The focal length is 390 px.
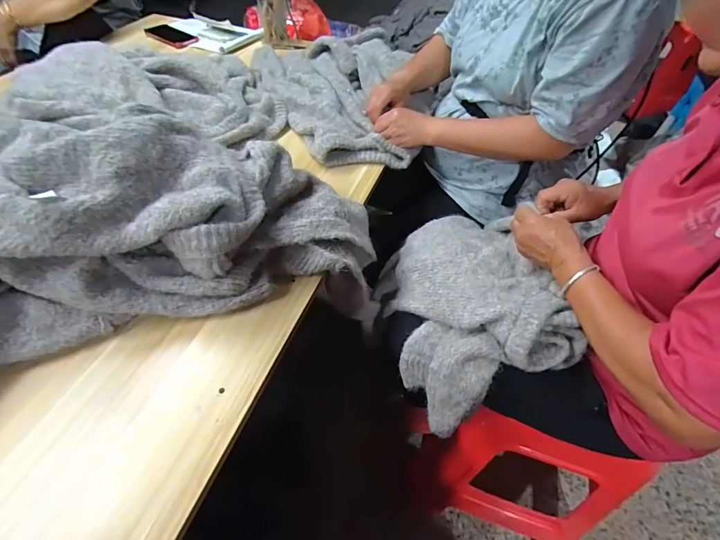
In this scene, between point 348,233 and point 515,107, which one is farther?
point 515,107

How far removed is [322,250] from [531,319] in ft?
0.964

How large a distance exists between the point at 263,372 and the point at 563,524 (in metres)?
0.781

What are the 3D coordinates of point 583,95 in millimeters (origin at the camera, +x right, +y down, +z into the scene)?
(348, -270, 605)

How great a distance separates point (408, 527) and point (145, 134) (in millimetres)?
1020

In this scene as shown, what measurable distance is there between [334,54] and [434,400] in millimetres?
788

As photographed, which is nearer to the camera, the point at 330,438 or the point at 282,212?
the point at 282,212

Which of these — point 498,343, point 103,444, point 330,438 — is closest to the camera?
point 103,444

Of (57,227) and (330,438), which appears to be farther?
(330,438)

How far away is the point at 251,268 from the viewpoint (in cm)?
51.6

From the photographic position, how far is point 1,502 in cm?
36.4

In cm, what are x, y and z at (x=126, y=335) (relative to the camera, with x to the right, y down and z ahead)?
(-29.2, 8.2, 48.8)

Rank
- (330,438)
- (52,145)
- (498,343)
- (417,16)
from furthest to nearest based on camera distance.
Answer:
(417,16), (330,438), (498,343), (52,145)

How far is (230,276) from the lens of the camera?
0.501 m

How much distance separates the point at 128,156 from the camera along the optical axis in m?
0.456

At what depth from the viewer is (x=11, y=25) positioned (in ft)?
3.317

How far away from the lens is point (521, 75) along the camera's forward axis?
66.2 cm

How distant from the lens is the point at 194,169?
0.497 meters

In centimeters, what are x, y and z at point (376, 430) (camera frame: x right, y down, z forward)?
(4.5, 42.7, 103.9)

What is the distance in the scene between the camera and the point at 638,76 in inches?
23.99

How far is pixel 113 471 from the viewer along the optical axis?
1.254 ft

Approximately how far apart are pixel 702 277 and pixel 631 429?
10.35 inches

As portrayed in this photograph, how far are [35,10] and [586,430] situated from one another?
5.176 feet
